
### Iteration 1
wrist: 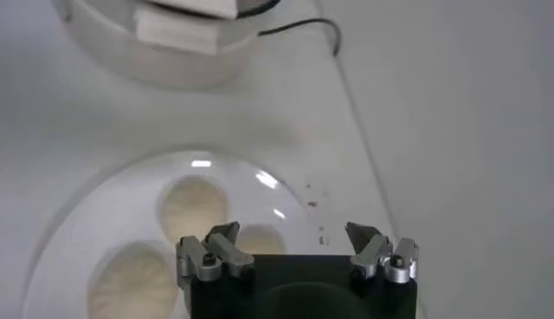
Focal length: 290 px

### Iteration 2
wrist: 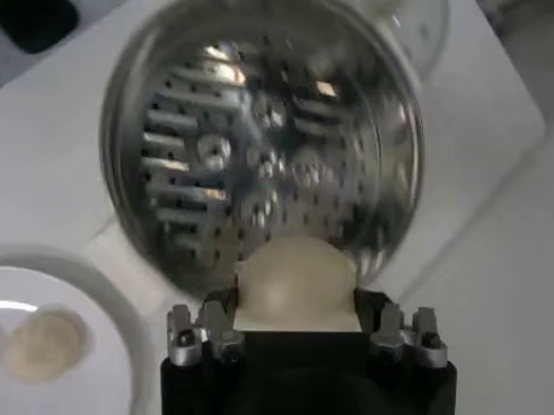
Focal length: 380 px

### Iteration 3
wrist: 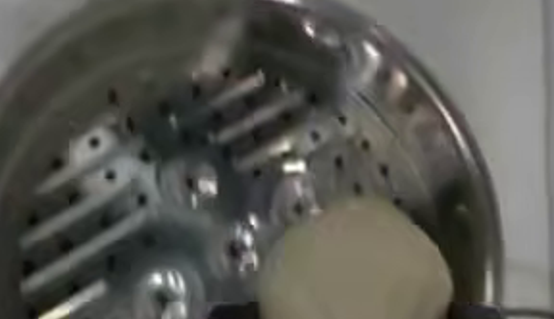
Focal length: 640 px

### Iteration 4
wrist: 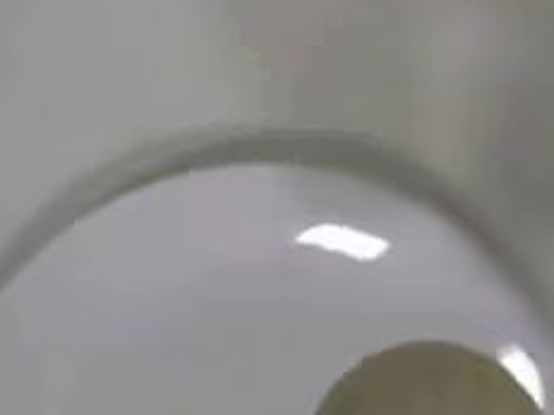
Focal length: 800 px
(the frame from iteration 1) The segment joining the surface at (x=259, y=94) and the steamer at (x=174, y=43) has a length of 194 millimetres.
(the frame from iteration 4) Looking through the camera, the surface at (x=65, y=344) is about 385 millimetres away.
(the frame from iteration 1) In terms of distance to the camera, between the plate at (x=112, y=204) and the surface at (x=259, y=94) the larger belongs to the surface at (x=259, y=94).
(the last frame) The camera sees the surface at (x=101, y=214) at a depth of 380 millimetres.
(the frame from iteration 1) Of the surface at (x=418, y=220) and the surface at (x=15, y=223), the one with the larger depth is the surface at (x=418, y=220).
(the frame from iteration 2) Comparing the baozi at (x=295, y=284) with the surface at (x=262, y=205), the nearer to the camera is the baozi at (x=295, y=284).
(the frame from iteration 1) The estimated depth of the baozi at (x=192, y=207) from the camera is 348 millimetres.
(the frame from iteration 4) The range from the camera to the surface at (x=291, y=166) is 392 millimetres.
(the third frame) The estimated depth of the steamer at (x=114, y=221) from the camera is 391 millimetres.
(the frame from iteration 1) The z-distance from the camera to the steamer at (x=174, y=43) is 285 millimetres.
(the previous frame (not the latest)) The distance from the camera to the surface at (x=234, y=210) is 412 millimetres.
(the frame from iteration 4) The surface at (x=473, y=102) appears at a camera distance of 421 millimetres.
